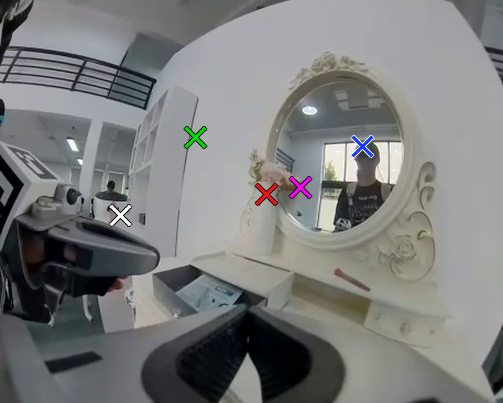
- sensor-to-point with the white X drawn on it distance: 1.686 meters
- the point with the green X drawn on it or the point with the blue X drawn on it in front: the point with the blue X drawn on it
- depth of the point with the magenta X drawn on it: 0.591 meters
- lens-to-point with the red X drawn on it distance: 0.540 meters
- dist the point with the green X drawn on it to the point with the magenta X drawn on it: 0.936 meters
